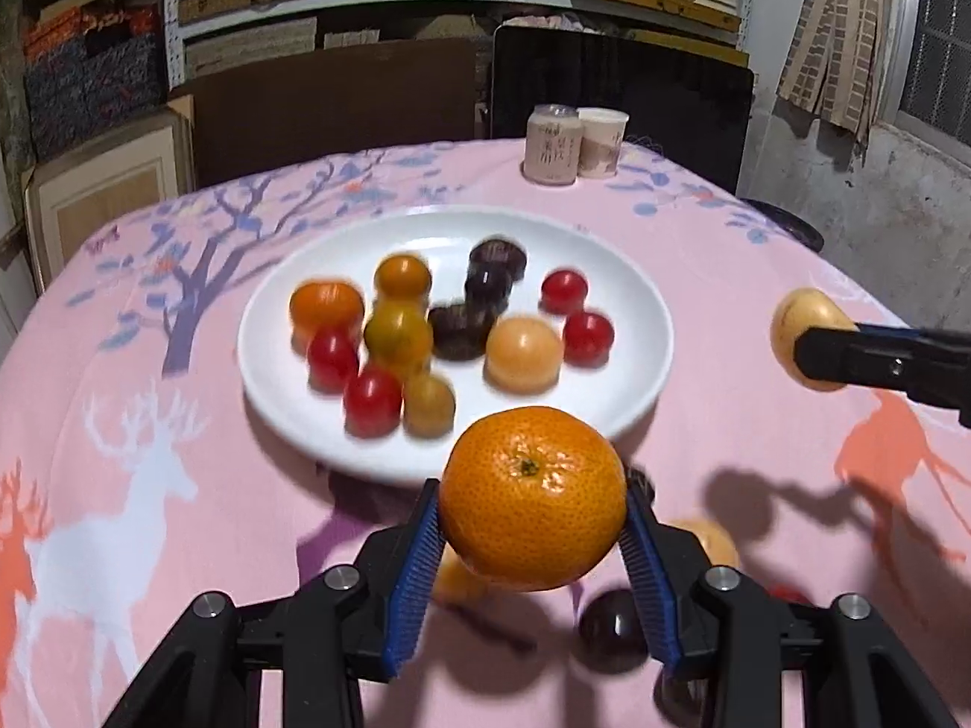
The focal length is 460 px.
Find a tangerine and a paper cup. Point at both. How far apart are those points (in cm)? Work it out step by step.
Tangerine: at (530, 494), depth: about 9.5 cm
Paper cup: at (601, 124), depth: about 48.7 cm
Offset across the image: about 34.2 cm
Depth offset = 48.7 - 9.5 = 39.2 cm
Distance = sqrt(offset across the image^2 + depth offset^2) = sqrt(34.2^2 + 39.2^2) = 52.0 cm
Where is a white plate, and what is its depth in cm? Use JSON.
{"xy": [609, 396], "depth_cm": 24.6}
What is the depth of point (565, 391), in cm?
25.2
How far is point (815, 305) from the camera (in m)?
0.15
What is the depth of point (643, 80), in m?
1.19
